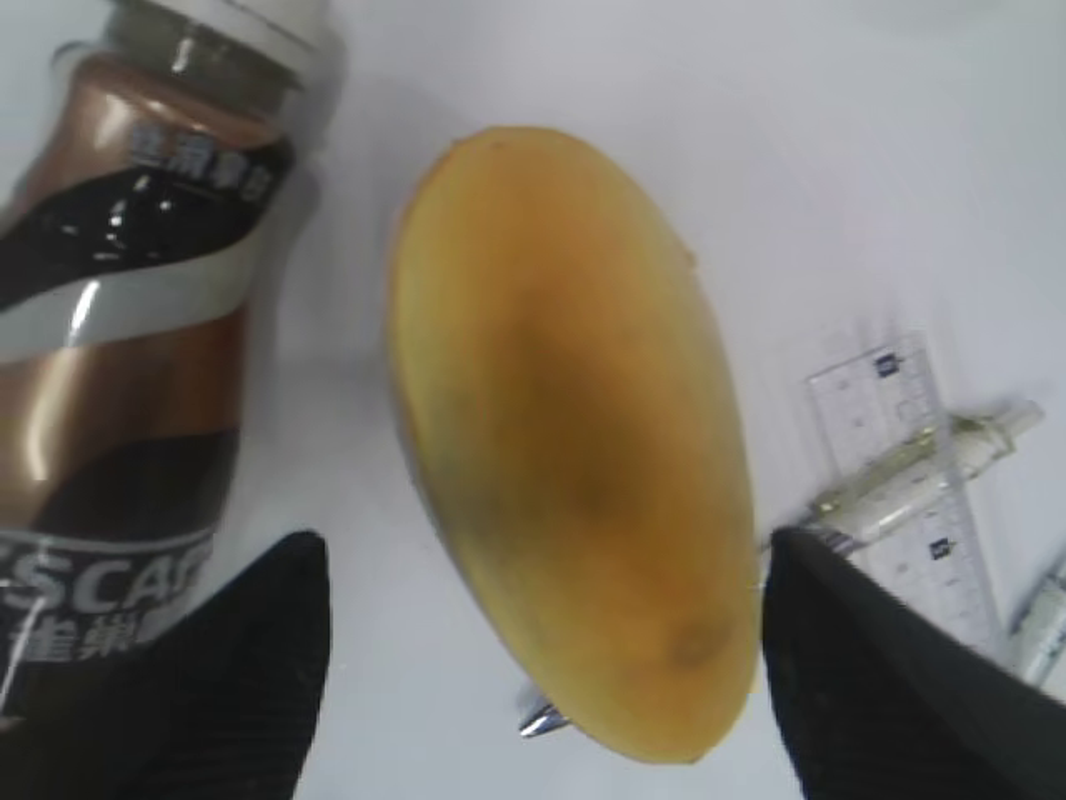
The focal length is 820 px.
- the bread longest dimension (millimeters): 111
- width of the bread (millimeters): 56
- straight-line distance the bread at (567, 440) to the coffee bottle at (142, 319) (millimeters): 67
